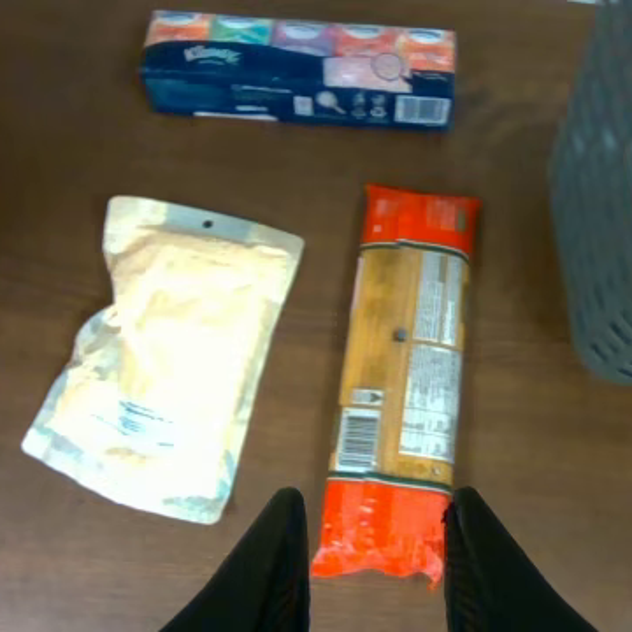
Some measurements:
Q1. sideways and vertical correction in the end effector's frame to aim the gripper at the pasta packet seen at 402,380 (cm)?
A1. Right: 0.2 cm, then down: 14.8 cm.

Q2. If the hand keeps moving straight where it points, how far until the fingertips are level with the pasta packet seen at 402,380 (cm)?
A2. 27.6 cm.

